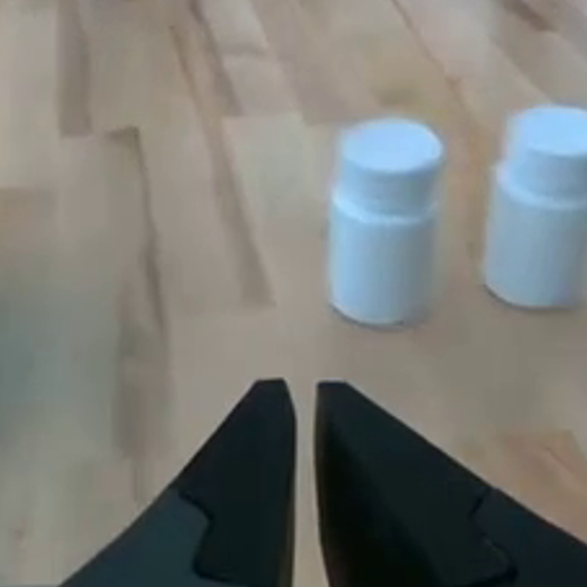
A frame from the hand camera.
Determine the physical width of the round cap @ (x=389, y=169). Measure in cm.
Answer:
3.7
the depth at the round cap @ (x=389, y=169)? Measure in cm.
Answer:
30.2
